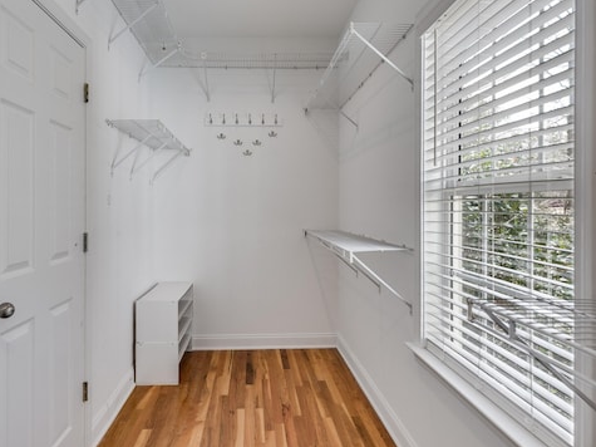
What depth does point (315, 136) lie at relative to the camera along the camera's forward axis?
307 centimetres

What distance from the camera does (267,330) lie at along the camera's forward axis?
3048mm

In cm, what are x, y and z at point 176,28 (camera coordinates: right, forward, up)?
(-105, 267, 166)

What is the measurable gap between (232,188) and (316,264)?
104 centimetres

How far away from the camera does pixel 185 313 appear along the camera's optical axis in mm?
2754

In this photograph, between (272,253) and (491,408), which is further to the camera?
(272,253)

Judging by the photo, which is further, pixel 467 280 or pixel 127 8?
pixel 127 8

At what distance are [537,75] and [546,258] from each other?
523mm

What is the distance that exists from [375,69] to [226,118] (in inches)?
53.8

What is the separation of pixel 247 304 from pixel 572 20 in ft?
8.89

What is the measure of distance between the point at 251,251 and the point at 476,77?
2.20 m

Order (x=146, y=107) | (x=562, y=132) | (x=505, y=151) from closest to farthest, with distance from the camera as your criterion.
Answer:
(x=562, y=132) < (x=505, y=151) < (x=146, y=107)

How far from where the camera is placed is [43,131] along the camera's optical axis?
1.27m

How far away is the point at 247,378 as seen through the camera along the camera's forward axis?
8.18 ft

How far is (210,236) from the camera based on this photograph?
9.68 feet

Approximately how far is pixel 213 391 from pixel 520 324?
2.17 metres

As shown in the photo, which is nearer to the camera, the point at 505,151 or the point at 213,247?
the point at 505,151

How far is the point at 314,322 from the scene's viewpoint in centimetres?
312

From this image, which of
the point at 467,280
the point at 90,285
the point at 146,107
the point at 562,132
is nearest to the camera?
the point at 562,132

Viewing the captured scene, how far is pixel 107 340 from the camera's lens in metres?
1.90

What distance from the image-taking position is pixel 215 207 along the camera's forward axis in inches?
116

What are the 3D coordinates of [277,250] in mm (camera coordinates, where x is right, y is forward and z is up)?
(-208, 3061, -245)

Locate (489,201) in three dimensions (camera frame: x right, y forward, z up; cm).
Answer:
(65, 123, 8)
